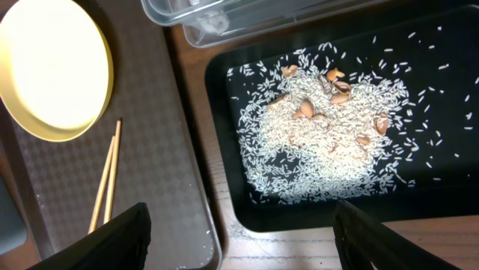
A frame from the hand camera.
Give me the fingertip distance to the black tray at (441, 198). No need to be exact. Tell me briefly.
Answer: It measures 24 centimetres.
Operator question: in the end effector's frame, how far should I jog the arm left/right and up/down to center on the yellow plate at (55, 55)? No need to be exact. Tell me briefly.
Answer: Move 25 centimetres to the left and 3 centimetres up.
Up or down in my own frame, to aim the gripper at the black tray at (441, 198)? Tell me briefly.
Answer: It's down.
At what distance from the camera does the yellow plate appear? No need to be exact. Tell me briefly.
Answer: It's roughly 32 centimetres from the lens.
